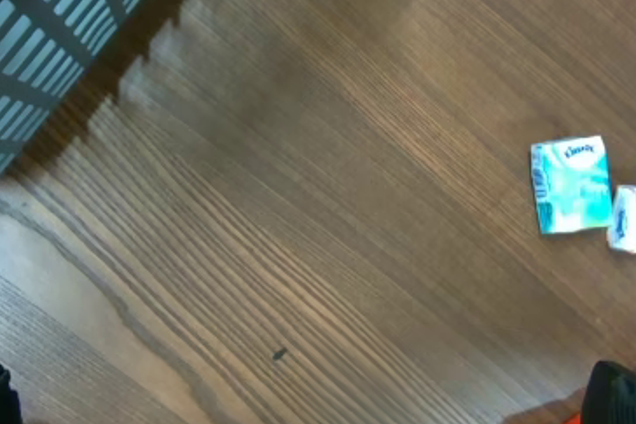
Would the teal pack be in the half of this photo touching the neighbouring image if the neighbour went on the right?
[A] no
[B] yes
B

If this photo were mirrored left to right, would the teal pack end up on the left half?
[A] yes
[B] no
A

